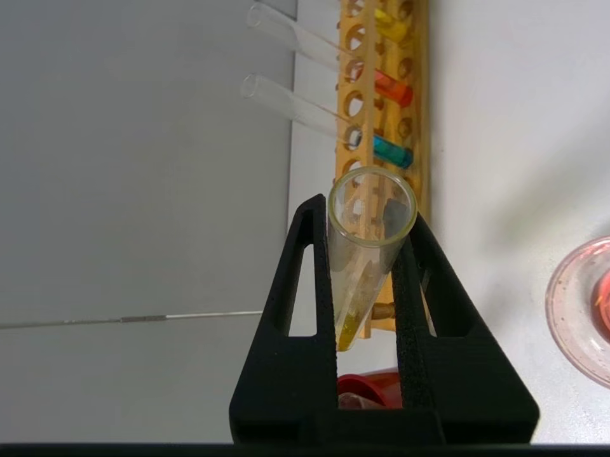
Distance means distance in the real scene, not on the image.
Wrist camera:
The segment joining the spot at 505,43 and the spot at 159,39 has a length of 0.347 meters.
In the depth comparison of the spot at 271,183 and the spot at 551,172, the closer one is the spot at 551,172.
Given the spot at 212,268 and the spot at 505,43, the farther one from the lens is the spot at 212,268.
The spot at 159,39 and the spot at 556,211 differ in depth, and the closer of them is the spot at 556,211.
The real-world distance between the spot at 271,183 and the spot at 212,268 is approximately 0.134 meters.
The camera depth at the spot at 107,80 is 0.411 meters.
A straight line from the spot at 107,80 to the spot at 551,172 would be 0.410 meters long.
